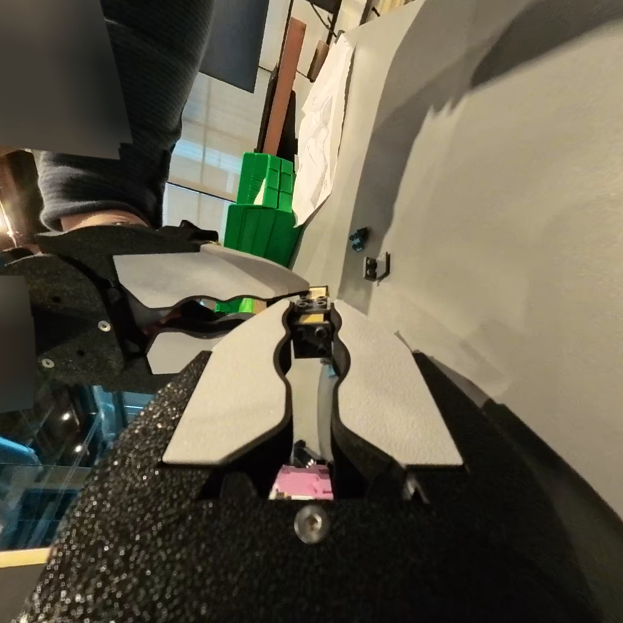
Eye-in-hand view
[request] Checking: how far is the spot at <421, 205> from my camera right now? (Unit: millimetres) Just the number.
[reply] 174
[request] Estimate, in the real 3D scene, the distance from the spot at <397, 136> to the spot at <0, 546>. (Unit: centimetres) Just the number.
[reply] 453.2
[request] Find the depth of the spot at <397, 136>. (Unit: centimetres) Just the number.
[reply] 22.5
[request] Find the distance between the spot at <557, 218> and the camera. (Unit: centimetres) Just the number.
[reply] 9.6
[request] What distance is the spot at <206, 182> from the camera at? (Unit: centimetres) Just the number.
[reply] 399.8
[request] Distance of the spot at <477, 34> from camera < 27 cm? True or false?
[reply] True.
